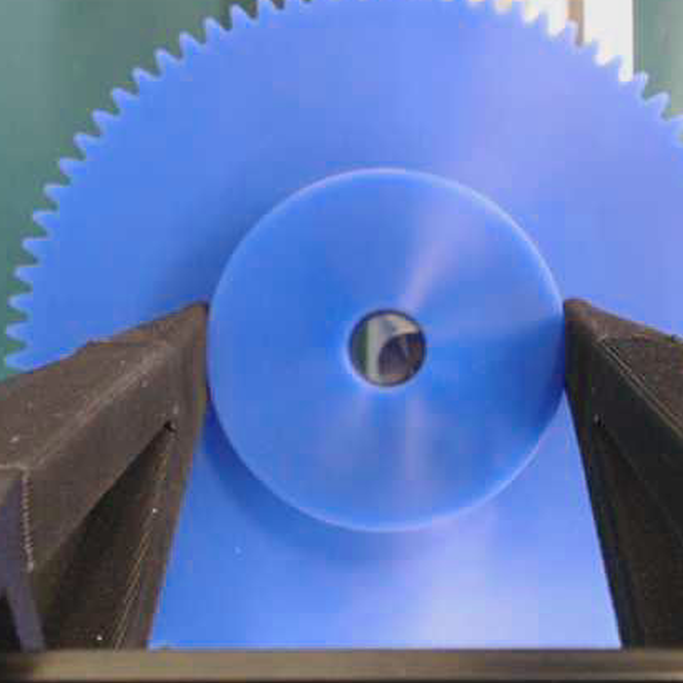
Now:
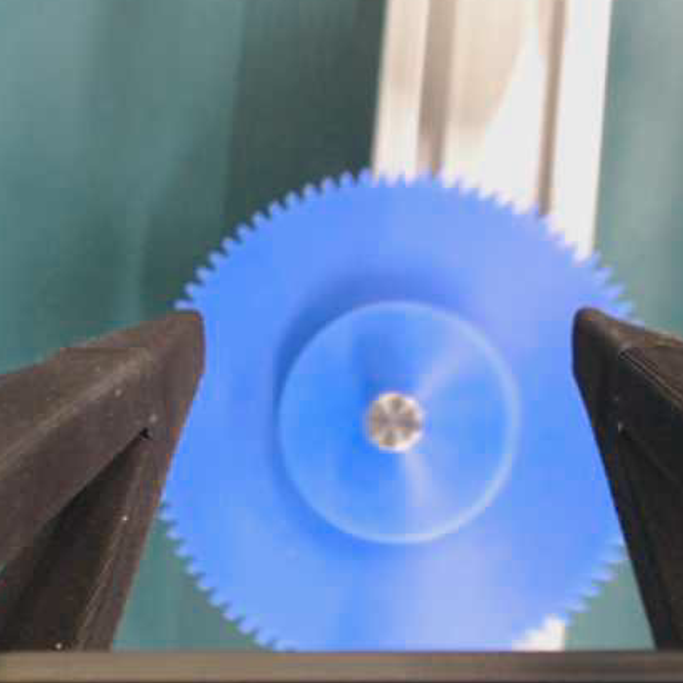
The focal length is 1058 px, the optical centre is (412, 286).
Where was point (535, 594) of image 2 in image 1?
hidden
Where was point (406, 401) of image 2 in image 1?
moved
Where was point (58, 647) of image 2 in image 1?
on the gripper
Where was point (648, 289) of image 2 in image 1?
out of view
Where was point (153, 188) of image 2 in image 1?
hidden
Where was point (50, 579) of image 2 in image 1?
on the gripper
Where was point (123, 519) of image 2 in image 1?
on the gripper
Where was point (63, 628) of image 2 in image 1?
on the gripper
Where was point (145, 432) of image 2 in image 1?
on the gripper
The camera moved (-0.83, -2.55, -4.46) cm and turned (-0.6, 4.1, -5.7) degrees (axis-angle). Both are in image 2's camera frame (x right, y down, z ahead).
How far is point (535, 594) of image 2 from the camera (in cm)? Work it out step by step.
Same point in image 1: hidden, so can't triangulate
Depth ≈ 22.5 cm
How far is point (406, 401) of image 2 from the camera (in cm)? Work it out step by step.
Same point in image 1: it moved, so can't triangulate
Depth ≈ 20.5 cm
